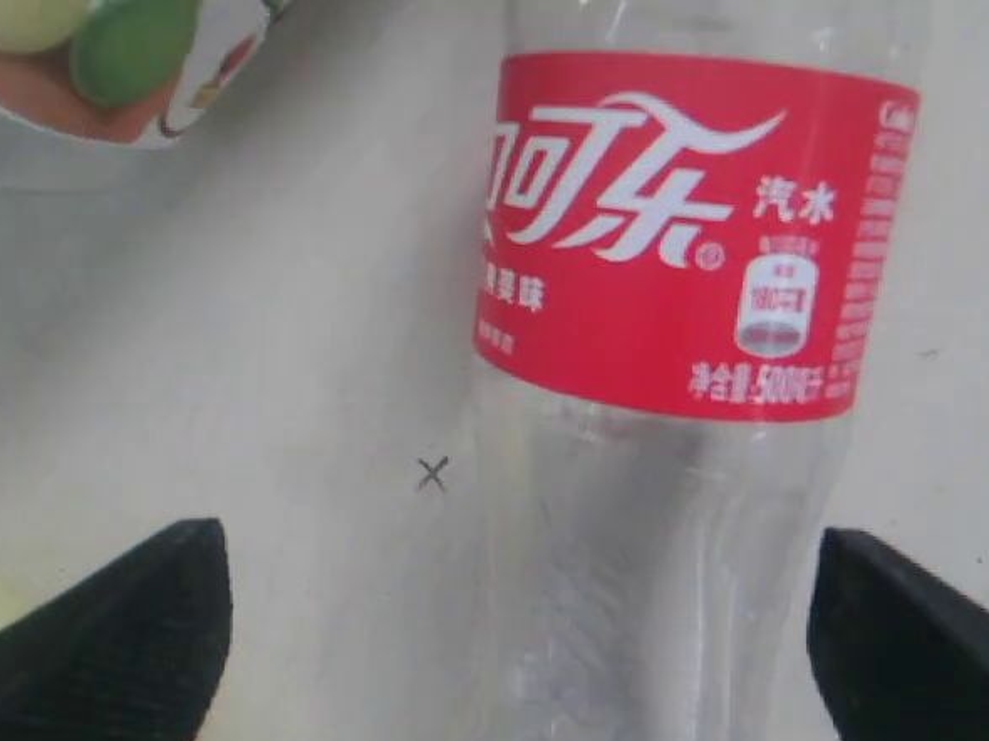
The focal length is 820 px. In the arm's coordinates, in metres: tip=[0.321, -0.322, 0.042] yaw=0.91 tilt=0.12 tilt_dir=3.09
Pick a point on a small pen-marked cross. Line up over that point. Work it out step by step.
Small pen-marked cross: pixel (433, 475)
Where the gripper would land: (547, 446)
Gap right in the image: about -0.025 m
Gap up in the image: about -0.008 m
Image right, in the arm's axes = (cos(yaw), sin(yaw)) = (cos(0.91), sin(0.91)) = (0.614, 0.790)
Image up, in the arm's axes = (-sin(yaw), cos(yaw)) = (-0.790, 0.614)
Move = gap right * image right + gap up * image up = -0.025 * (0.614, 0.790) + (-0.008) * (-0.790, 0.614) = (-0.009, -0.025) m
Goal = tip + move = (0.321, -0.322) + (-0.009, -0.025) = (0.312, -0.347) m
Distance to move = sqrt((-0.009)^2 + (-0.025)^2) = 0.027 m
Lined up already (within 0.02 m)? 0.027 >= 0.02, so no
